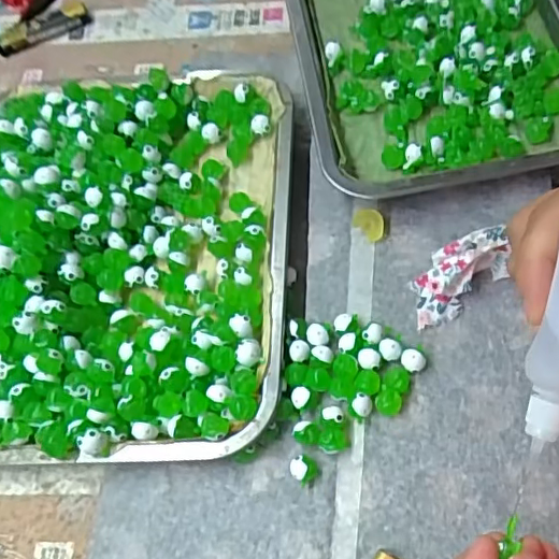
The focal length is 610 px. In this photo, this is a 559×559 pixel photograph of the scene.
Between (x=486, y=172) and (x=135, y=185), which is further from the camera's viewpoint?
(x=135, y=185)

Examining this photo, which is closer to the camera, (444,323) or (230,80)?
(444,323)

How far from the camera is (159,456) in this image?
0.359m

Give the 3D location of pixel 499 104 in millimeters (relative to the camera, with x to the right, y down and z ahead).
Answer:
(156, -121, 428)

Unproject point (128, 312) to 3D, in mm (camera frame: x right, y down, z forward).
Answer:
(-96, 25, 422)

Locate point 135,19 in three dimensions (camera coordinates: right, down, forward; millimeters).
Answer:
(-112, -210, 572)

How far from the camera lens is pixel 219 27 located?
54.4 cm

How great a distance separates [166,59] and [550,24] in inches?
11.99

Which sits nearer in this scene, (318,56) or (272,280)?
(272,280)

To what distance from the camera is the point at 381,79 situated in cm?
47.4

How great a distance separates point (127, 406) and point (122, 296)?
92 mm

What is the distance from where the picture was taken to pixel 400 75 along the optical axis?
1.507ft

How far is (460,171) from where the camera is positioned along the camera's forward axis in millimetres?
404

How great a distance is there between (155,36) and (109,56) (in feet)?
0.135

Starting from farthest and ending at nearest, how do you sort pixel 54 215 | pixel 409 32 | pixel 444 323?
pixel 409 32 > pixel 54 215 > pixel 444 323

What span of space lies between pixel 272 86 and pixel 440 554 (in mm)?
346

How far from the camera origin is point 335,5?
1.715 ft

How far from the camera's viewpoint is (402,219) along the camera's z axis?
0.424m

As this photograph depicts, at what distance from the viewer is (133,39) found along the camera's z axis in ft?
1.845

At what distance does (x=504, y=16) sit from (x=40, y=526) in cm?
47.5

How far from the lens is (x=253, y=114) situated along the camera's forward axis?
48.0 centimetres

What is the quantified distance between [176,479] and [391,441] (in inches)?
5.19

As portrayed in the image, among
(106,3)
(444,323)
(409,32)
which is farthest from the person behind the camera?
(106,3)
